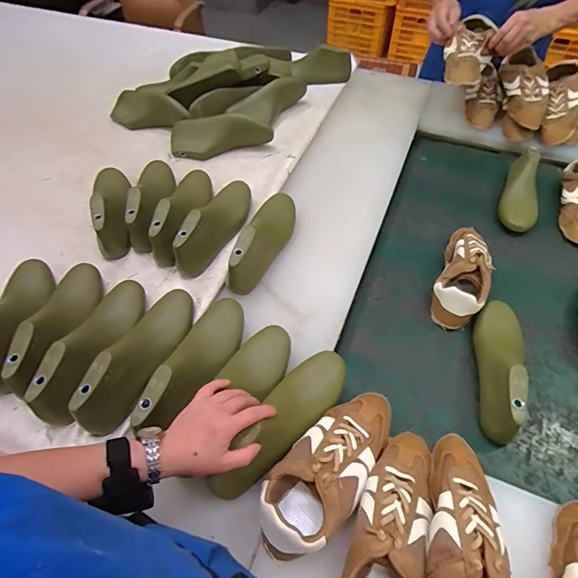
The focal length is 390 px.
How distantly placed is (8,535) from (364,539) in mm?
361

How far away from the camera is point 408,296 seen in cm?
77.8

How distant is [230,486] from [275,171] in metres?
0.682

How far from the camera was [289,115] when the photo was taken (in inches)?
41.08

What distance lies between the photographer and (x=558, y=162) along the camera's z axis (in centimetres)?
97.4

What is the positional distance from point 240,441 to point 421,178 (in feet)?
2.584

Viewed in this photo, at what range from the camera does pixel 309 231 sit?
2.634 ft

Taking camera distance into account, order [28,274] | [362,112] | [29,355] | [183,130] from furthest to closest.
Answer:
[362,112], [183,130], [28,274], [29,355]

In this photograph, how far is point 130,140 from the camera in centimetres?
103.3

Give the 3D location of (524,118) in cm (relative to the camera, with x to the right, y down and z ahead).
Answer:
(59.2, -42.9, 97.9)

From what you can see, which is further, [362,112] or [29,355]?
[362,112]

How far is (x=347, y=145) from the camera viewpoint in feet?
3.311

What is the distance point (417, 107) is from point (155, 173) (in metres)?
0.750

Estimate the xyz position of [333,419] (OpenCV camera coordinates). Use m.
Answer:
(0.062, 0.181, 0.539)

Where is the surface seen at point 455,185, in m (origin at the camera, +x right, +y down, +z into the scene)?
(0.418, -0.260, 0.978)

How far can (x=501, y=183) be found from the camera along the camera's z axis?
977mm

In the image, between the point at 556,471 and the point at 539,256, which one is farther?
the point at 539,256

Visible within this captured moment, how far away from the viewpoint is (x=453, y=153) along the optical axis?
1061mm

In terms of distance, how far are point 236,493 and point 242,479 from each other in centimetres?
2.6

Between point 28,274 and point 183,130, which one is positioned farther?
point 183,130

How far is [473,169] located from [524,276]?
14.32 inches

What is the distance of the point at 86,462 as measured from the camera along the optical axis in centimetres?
40.4

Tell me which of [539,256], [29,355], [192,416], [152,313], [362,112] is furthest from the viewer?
[362,112]
